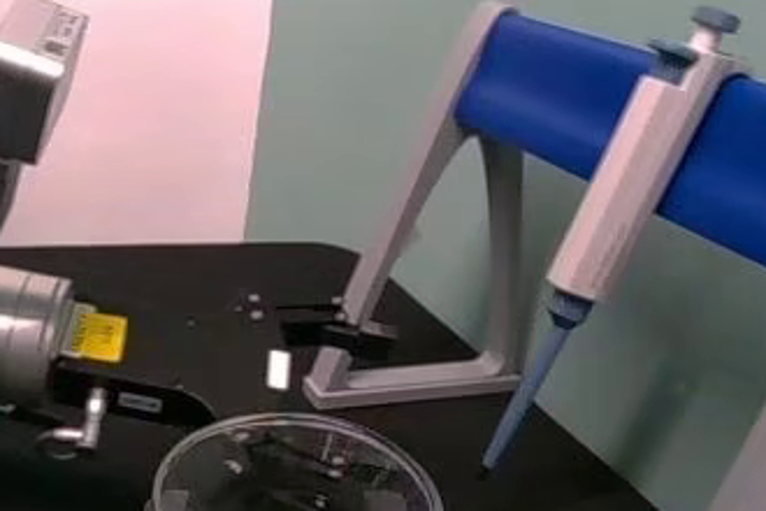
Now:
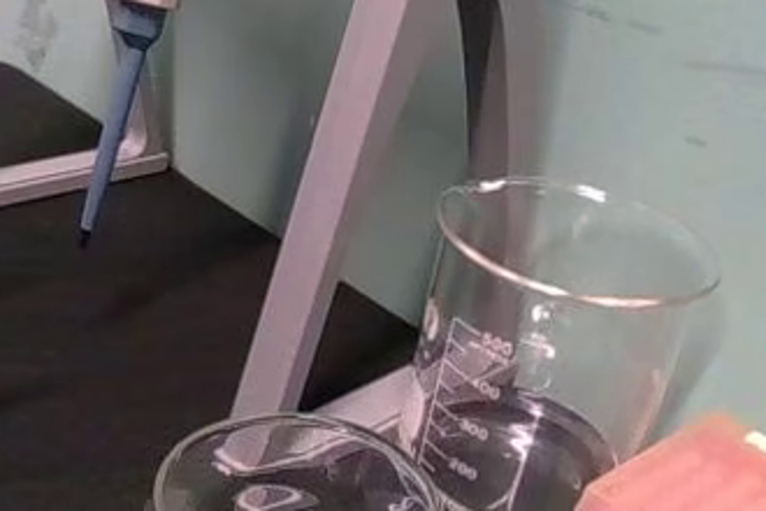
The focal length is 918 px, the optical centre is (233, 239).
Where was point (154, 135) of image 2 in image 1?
[510, 359]
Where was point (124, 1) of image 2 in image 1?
[562, 291]
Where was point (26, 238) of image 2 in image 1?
[397, 441]
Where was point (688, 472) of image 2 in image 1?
out of view
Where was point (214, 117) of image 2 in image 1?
[575, 356]
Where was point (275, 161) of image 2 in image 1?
[635, 412]
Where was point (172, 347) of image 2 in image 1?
out of view
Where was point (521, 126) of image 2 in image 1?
out of view
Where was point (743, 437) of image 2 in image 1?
out of view
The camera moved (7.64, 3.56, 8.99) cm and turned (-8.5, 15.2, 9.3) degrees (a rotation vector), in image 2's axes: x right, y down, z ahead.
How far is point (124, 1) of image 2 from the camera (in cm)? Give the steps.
In image 1: (562, 291)
Lens distortion: small
With the camera's turn undone = (562, 291) rotated by (8.5, -15.2, -9.3) degrees = (300, 123)
Disparity in x = 300 − 124 = 176 px
Pixels from centre = 300 − 233 = 67 px
Depth = (focal length × move right − pixels from centre × move ahead) / disparity = (918 × 7.64 − 67 × 8.99) / 176 = (7013.52 − 602.33) / 176 = 6411.19 / 176 = 36.4 cm
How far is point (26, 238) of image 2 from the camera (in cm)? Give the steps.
In image 1: (397, 441)
Lens distortion: small
With the camera's turn undone = (397, 441) rotated by (8.5, -15.2, -9.3) degrees = (170, 291)
Disparity in x = 170 − 26 = 144 px
Pixels from centre = 170 − 233 = -63 px
Depth = (focal length × move right − pixels from centre × move ahead) / disparity = (918 × 7.64 − (-63) × 8.99) / 144 = (7013.52 − (-566.37)) / 144 = 7579.89 / 144 = 52.6 cm
